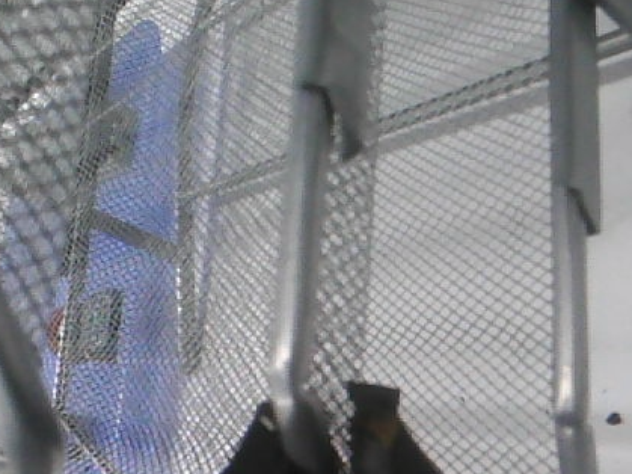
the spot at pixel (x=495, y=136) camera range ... 247 mm
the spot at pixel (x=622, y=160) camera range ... 215 mm
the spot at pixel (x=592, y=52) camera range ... 146 mm
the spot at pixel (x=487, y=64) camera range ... 253 mm
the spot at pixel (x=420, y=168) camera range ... 272 mm
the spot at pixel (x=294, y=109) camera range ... 102 mm
